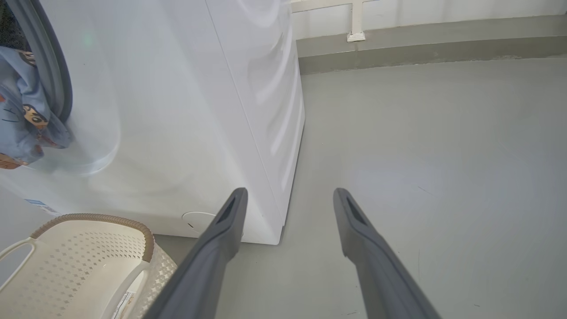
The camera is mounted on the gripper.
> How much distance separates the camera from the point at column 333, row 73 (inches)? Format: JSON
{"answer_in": 32.3}
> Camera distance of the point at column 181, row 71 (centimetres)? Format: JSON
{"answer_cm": 16.2}
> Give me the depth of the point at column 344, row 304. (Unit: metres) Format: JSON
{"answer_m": 0.319}
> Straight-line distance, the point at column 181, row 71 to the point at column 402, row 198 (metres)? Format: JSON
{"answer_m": 0.424}
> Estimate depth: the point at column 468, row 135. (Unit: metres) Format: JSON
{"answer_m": 0.488}
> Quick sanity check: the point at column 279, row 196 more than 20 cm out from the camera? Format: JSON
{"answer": true}
